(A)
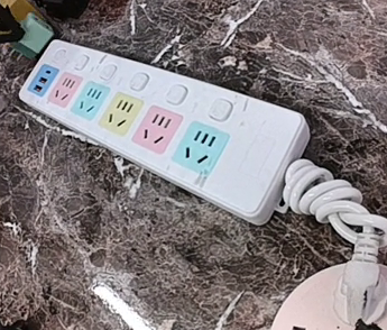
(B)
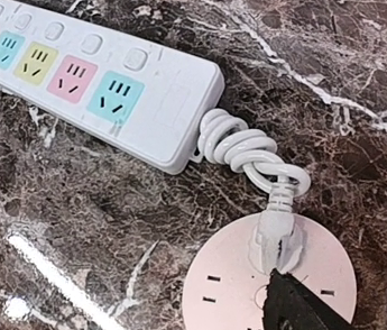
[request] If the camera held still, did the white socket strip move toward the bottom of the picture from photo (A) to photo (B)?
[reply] no
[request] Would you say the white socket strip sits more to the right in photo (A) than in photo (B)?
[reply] yes
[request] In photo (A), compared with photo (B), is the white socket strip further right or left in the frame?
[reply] right
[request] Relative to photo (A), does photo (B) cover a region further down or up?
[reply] down
